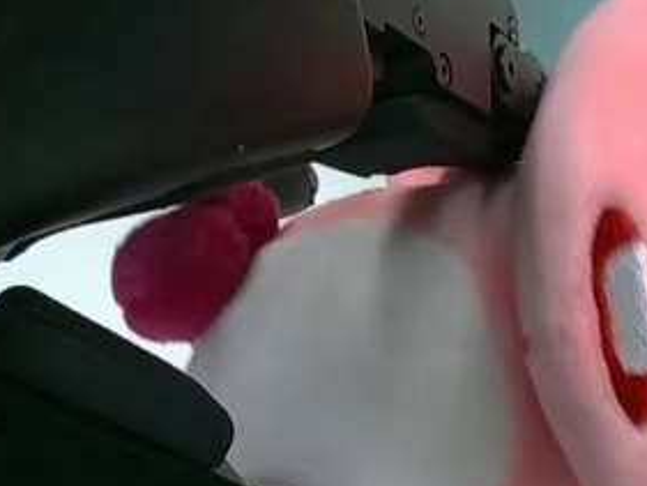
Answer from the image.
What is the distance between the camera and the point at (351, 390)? 131 millimetres
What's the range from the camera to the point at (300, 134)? 86 millimetres
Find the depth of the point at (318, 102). 88 millimetres
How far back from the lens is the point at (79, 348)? 90 millimetres
